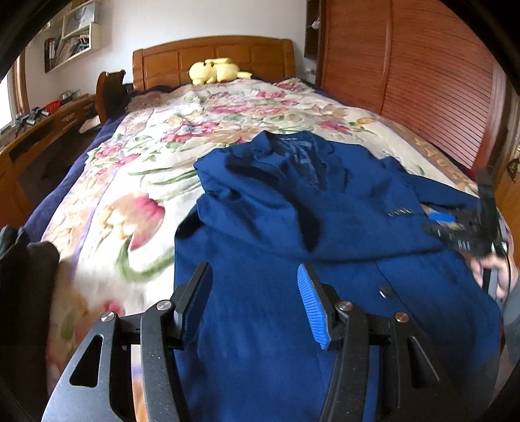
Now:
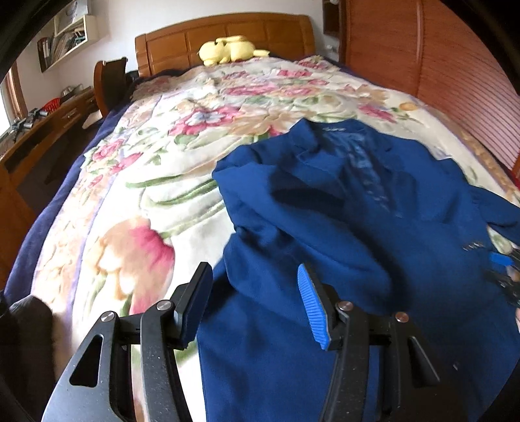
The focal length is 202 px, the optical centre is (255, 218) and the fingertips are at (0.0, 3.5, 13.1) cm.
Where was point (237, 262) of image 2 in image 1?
[204, 206]
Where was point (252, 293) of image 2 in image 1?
[212, 224]
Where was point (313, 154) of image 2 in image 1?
[266, 155]
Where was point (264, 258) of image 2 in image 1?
[220, 203]
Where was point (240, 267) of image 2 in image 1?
[206, 209]
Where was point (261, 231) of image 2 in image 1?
[221, 192]
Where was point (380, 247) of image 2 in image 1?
[303, 207]
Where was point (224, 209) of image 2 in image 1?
[200, 187]
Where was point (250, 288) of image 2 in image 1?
[211, 219]
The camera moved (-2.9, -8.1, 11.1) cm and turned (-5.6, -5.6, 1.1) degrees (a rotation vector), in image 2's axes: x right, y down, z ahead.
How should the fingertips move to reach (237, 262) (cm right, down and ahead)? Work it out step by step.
Same point in image 1: (204, 206)
Lens distortion: small
Without the rotation = (204, 206) rotated by (5.6, 5.6, -1.1) degrees = (224, 187)
Shift in y = 187 - 262 = -75 px
Pixels from centre = 187 - 218 = -31 px
Depth = (focal length · move down - pixels from centre · move ahead) / shift = (202 · (-8.1) - (-31) · 11.1) / (-75) = (-1636.2 - (-344.1)) / (-75) = -1292.1 / (-75) = 17.2 cm
Right of the camera = (x - centre x) · depth / focal length = (237 - 255) · 17.2 / 202 = -1.5 cm
Down from the camera = (y - centre y) · depth / focal length = (262 - 218) · 17.2 / 202 = 3.7 cm
Offset = (right, down, depth) - fingertips = (-1.5, 3.7, 17.2) - (0.0, 3.5, 13.1) = (-1.5, 0.2, 4.1) cm
Would the fingertips close on that exact spot? no
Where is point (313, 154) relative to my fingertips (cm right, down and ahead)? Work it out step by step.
Same point in image 1: (266, 155)
Lens distortion: too large to triangulate
Depth by eye ≈ 30.0 cm
Right of the camera ≈ 9.2 cm
Down from the camera ≈ -10.2 cm
Offset = (right, down, depth) - fingertips = (9.2, -10.2, 30.0) - (0.0, 3.5, 13.1) = (9.2, -13.7, 16.9) cm
Would the fingertips close on that exact spot? no
